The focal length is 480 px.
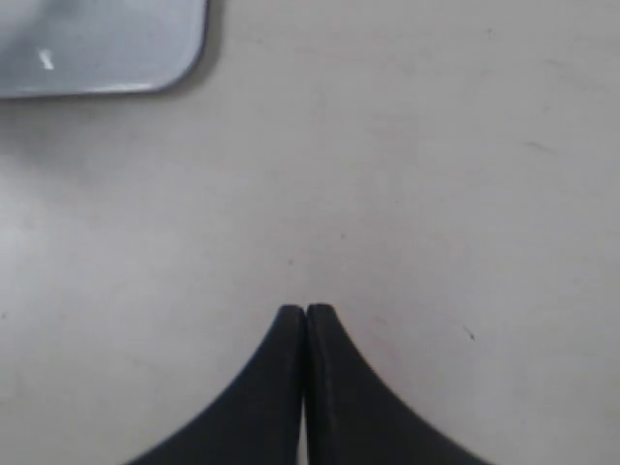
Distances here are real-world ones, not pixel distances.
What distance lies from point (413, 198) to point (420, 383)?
0.09 meters

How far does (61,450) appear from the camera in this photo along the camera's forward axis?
26.5 cm

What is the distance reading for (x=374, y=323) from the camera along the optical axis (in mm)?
237

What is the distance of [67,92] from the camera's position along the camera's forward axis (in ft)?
0.97

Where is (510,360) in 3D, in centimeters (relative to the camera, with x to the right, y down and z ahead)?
(9.2, 6.8, 22.0)

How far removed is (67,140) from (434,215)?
22.6 cm

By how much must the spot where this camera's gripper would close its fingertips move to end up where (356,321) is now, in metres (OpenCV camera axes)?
(0.025, 0.023, 0.119)

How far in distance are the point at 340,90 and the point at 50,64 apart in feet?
0.62

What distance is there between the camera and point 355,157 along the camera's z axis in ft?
0.83

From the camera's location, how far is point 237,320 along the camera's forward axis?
0.834 ft

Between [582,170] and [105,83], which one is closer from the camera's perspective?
[582,170]

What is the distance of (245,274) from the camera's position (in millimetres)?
258

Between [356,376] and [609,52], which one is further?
[609,52]

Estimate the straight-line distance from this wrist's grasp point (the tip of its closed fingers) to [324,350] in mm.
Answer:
29

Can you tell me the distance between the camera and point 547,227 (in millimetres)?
225

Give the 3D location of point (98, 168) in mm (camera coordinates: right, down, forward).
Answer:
(-127, -27, 291)

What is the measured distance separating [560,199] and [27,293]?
0.30 metres

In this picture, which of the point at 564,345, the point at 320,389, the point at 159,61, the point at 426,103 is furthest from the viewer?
the point at 159,61

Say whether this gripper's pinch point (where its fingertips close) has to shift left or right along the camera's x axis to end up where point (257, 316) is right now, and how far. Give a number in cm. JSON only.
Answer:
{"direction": "left", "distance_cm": 2.7}

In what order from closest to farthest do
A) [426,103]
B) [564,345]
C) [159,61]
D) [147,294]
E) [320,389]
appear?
[320,389]
[564,345]
[426,103]
[147,294]
[159,61]

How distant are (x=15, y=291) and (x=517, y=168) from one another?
0.955 feet

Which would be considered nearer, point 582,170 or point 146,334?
point 582,170

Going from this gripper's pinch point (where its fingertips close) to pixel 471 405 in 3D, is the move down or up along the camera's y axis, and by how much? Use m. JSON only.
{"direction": "down", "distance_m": 0.057}

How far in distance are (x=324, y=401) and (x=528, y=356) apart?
0.576ft

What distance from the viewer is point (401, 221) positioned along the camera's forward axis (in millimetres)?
242

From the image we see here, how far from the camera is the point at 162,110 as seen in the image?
286 mm

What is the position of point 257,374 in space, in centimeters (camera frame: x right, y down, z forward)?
(-0.9, 2.8, 8.3)
